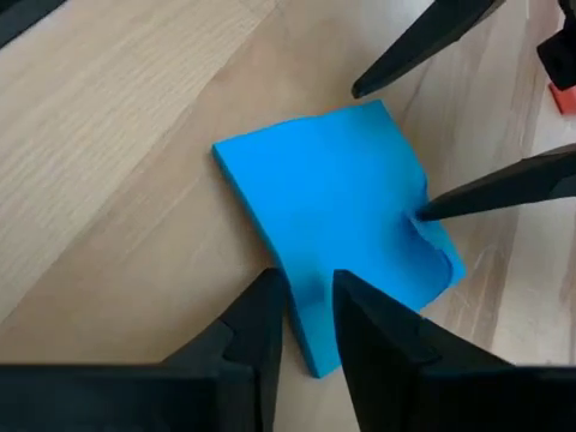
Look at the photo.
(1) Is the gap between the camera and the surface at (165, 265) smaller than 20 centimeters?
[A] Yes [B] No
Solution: [A]
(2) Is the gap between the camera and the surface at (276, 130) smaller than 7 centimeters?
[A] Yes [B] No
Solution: [B]
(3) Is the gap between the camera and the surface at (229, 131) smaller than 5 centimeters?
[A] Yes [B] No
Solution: [B]
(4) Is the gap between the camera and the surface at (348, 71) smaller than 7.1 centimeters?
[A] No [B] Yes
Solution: [A]
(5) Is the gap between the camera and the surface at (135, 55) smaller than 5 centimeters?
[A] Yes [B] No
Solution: [B]
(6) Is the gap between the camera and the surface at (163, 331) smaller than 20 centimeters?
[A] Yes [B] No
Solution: [A]
